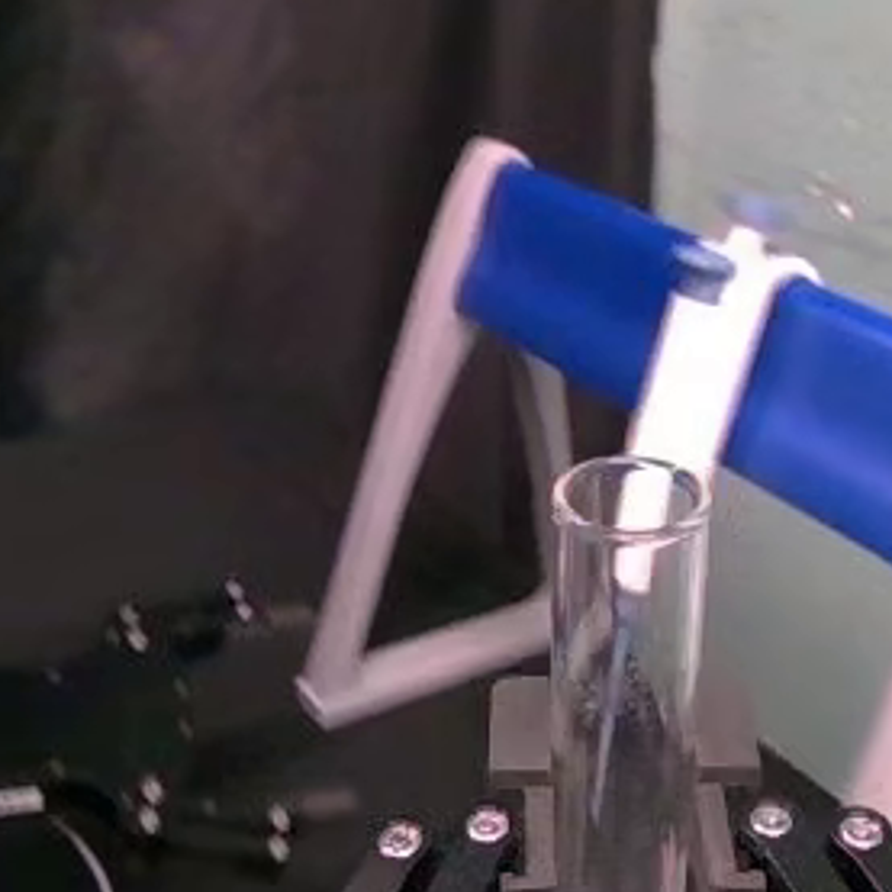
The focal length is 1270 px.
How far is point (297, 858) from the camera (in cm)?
52.5
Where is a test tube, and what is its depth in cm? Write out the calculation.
Location: (619, 584)
Opposite edges: (550, 713), (692, 716)
Size in pixels = √((692 - 550)² + (716 - 713)²) = 142 px
True size ≈ 1.6 cm
Depth = focal length × true size / size in pixels = 1270 × 1.6 / 142 = 14.3 cm
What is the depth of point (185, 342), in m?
0.88
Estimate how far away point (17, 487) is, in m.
0.77
